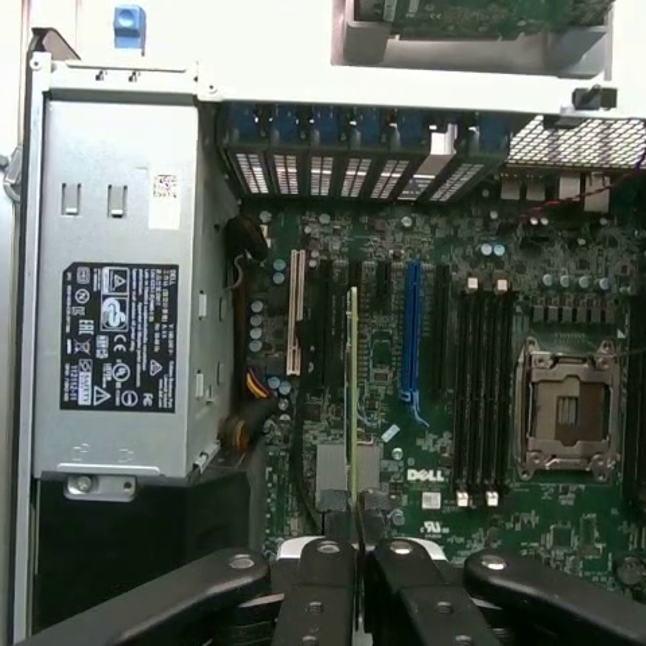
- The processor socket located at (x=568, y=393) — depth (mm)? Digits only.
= 377
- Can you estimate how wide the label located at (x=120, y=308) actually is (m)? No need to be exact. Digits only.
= 0.05
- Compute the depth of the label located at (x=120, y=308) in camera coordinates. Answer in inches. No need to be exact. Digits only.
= 9
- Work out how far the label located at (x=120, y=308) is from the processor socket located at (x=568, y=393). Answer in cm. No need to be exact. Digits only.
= 31
